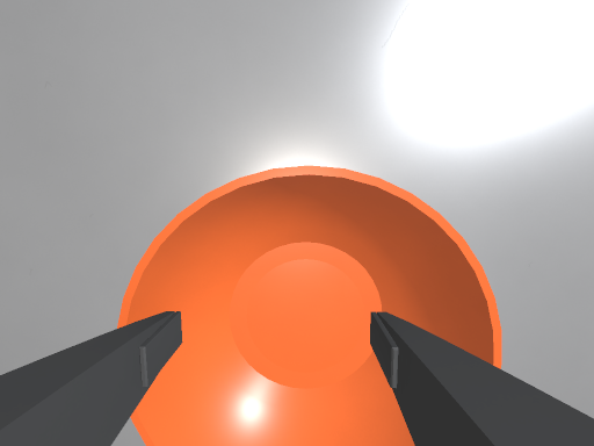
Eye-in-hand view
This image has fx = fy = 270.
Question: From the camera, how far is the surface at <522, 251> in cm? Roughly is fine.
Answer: 13

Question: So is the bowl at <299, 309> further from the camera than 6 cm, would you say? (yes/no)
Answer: Yes

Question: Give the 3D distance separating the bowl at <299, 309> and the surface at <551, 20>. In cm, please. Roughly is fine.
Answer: 18

